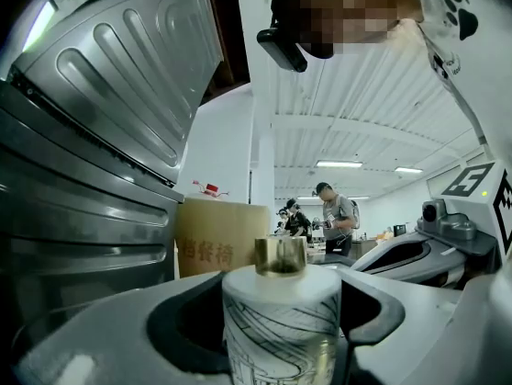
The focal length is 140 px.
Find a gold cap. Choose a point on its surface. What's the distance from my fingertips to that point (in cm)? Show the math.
Where the fingertips would meet: pixel (286, 269), depth ~ 11.0 cm
Gold cap: pixel (278, 255), depth ~ 7.4 cm
Forward = object depth - fingertip depth = 7.4 - 11.0 = -3.6 cm
Right of the fingertips ~ -0.7 cm
Down from the fingertips ~ -2.5 cm
Distance = sqrt(forward**2 + right**2 + down**2) = sqrt((-3.6)**2 + (-0.7)**2 + (-2.5)**2) = 4.4 cm
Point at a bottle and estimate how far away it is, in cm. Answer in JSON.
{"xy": [282, 303], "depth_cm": 5.6}
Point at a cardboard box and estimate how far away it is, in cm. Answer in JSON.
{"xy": [217, 234], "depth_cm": 55.0}
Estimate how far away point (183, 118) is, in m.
0.352
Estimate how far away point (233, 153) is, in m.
1.233
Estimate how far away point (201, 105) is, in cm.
122.7
